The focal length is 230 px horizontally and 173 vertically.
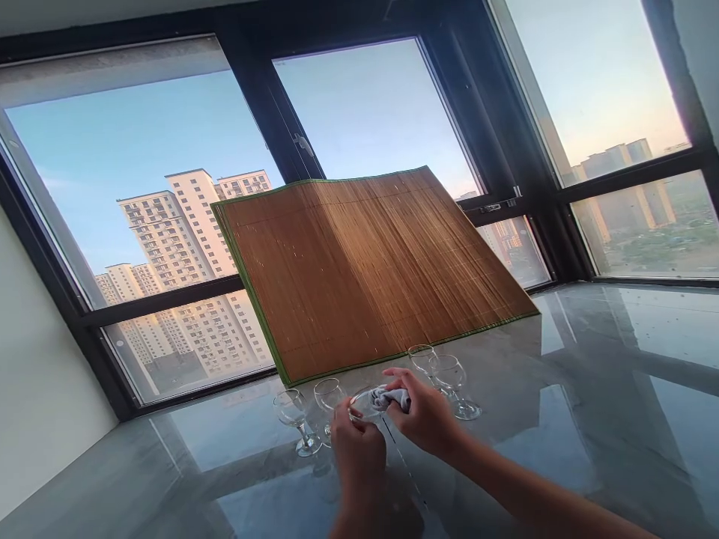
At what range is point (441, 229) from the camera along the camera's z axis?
885mm

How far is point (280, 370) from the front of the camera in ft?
2.292

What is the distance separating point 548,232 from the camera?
40.62 inches

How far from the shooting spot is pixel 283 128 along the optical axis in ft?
2.528

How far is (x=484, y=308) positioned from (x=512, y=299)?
10.7 centimetres

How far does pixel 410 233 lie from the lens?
0.856m

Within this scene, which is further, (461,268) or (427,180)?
(427,180)

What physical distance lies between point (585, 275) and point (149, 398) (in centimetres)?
183.1

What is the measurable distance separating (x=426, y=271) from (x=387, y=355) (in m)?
0.383

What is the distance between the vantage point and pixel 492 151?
0.986 m

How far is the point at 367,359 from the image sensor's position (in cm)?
70.7

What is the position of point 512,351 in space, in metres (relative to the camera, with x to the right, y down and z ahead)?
(0.388, 0.279, 0.637)

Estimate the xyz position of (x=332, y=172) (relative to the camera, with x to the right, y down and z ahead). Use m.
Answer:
(-0.150, -0.684, 1.229)

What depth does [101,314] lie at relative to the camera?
728 millimetres

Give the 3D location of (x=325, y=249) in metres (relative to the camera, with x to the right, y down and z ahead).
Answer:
(-0.112, -0.088, 0.746)

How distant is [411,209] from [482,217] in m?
0.289

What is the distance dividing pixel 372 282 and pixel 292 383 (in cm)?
47.3

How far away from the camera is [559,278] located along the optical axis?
1.097 metres

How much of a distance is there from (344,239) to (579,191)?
91.6 centimetres
